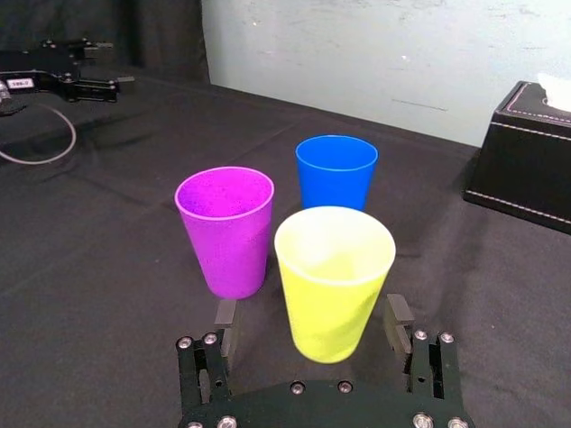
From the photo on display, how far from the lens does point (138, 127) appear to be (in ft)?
1.735

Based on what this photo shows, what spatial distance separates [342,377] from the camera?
0.698ft

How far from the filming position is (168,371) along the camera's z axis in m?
0.215

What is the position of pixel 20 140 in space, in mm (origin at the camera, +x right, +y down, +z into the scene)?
(-367, -102, 493)

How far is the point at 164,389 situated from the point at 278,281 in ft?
0.355

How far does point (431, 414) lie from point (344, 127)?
45.7 centimetres

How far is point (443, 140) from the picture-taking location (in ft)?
1.598

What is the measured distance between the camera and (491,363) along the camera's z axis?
217 millimetres

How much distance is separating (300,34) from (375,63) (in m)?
0.202

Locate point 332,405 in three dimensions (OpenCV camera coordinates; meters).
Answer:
(0.015, 0.063, 0.115)

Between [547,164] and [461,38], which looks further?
[461,38]

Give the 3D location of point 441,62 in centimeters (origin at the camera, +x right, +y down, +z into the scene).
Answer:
(30.0, -29.2, 68.0)

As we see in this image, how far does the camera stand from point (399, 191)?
0.382 metres

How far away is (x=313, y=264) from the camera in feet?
0.742

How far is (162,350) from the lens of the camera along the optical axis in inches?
8.91

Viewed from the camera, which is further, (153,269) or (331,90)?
(331,90)

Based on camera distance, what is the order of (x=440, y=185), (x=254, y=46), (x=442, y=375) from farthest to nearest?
1. (x=254, y=46)
2. (x=440, y=185)
3. (x=442, y=375)

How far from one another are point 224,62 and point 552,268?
0.965 metres

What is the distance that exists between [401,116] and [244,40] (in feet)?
1.536

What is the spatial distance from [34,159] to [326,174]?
1.283 ft

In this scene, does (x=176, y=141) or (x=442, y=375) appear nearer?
(x=442, y=375)

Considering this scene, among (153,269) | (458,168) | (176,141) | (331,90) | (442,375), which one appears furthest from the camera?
(331,90)

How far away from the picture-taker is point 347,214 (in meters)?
0.211
